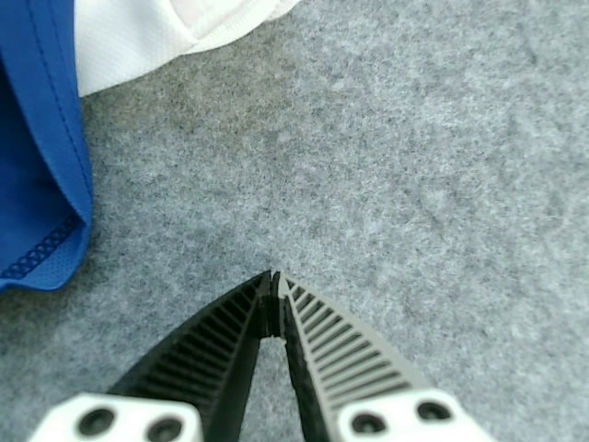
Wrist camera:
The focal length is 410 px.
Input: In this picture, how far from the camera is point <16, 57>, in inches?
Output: Approx. 3.8 in
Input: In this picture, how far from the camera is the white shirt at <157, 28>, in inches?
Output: Approx. 4.6 in
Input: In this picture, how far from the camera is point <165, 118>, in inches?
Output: Approx. 5.3 in
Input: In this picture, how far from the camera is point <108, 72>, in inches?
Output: Approx. 4.6 in
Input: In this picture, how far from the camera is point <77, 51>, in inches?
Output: Approx. 4.4 in
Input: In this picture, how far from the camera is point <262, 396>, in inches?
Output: Approx. 5.1 in
